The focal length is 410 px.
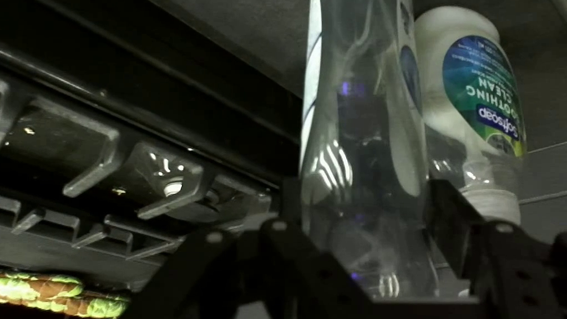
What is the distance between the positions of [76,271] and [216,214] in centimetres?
34.3

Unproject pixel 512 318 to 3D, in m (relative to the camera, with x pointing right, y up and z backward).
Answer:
(0.044, -0.030, -0.077)

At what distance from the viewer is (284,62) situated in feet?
0.994

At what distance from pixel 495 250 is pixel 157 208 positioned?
0.249 m

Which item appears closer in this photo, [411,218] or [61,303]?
[411,218]

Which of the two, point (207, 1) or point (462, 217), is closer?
point (462, 217)

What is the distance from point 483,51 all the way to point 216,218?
0.255 metres

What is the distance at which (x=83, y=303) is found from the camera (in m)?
0.642

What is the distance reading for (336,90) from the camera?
16.5cm

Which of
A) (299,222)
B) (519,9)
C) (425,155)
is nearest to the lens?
(299,222)

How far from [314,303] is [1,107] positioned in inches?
7.75

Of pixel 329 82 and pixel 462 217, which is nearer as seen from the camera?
pixel 462 217

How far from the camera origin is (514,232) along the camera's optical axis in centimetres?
11.9

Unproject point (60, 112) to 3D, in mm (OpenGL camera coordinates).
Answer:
(-119, 25, -220)

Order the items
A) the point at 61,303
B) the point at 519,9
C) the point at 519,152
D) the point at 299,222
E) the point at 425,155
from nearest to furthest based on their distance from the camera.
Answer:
the point at 299,222, the point at 425,155, the point at 519,152, the point at 519,9, the point at 61,303

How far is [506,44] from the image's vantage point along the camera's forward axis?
27.1 cm

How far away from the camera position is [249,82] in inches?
11.87

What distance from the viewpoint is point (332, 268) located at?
0.095 m

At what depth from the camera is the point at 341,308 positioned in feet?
0.270

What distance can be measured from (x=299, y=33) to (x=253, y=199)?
12.7cm

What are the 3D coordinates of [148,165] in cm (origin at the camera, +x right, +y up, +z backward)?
(-13.2, -0.6, -40.1)

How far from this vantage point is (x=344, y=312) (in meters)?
0.081

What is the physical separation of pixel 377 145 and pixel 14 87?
0.178 metres
